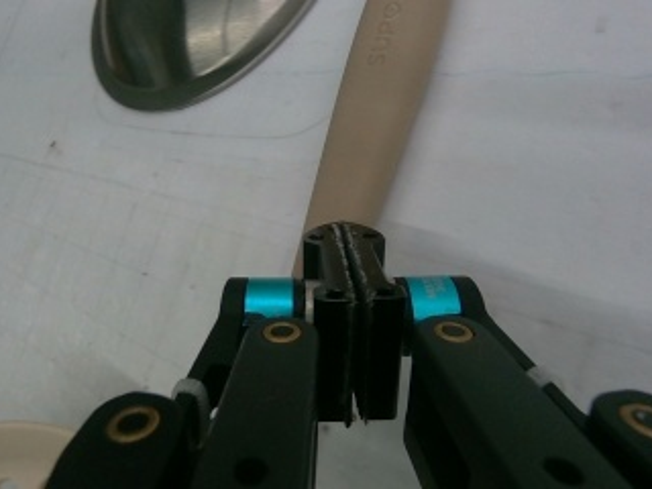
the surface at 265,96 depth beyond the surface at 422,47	3 cm
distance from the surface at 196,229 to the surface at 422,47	9 cm
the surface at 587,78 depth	11 cm
